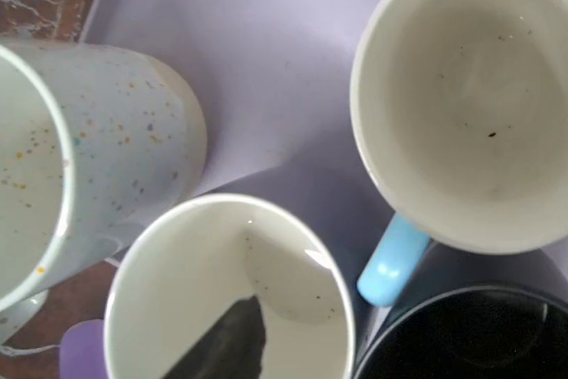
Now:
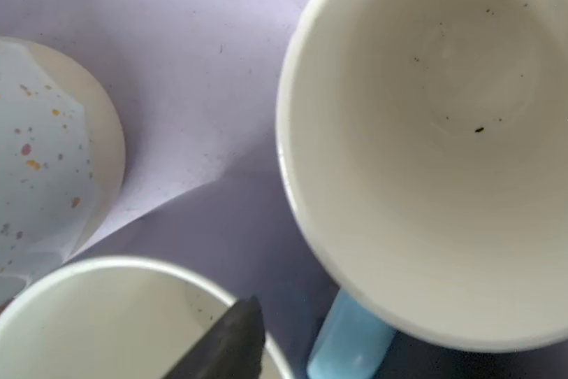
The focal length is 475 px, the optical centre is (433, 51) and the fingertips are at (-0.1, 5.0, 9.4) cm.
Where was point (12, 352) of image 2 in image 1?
[144, 267]
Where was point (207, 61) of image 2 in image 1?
[275, 74]
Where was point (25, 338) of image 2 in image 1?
[153, 258]
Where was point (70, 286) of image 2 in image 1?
[194, 214]
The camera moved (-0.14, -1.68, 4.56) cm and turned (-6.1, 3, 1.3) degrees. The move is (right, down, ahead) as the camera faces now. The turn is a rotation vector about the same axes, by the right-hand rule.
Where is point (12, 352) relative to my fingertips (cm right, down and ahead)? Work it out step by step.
Same point in image 1: (144, 267)
Lens distortion: small
Without the rotation = (144, 267) rotated by (6.1, -3, -1.3) degrees = (127, 221)
Disparity in y = 221 - 352 = -131 px
Pixels from centre = 221 - 51 = 170 px
Depth = (focal length × move down - pixels from centre × move ahead) / disparity = (475 × (-1.68) - 170 × 4.56) / (-131) = (-798 - 775.2) / (-131) = -1573.2 / (-131) = 12.0 cm
Right of the camera ≈ -10.7 cm
Down from the camera ≈ 7.1 cm
Offset = (right, down, depth) - fingertips = (-10.7, 7.1, 12.0) - (-0.1, 5.0, 9.4) = (-10.6, 2.1, 2.6) cm
Between the fingers? no
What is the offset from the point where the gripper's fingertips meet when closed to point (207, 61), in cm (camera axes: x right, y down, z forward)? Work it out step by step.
Same point in image 1: (275, 74)
Lens distortion: small
Without the rotation = (275, 74) rotated by (6.1, -3, -1.3) degrees = (247, 27)
Disparity in x = 247 - 207 = 40 px
Pixels from centre = 247 - 433 = -186 px
Depth = (focal length × move right - pixels from centre × move ahead) / disparity = (475 × (-0.14) - (-186) × 4.56) / 40 = (-66.5 - (-848.16)) / 40 = 781.66 / 40 = 19.5 cm
Right of the camera = (x - centre x) × depth / focal length = (207 - 433) × 19.5 / 475 = -9.3 cm
Down from the camera = (y - centre y) × depth / focal length = (61 - 51) × 19.5 / 475 = 0.4 cm
Offset = (right, down, depth) - fingertips = (-9.3, 0.4, 19.5) - (-0.1, 5.0, 9.4) = (-9.2, -4.6, 10.1) cm
Between the fingers? no
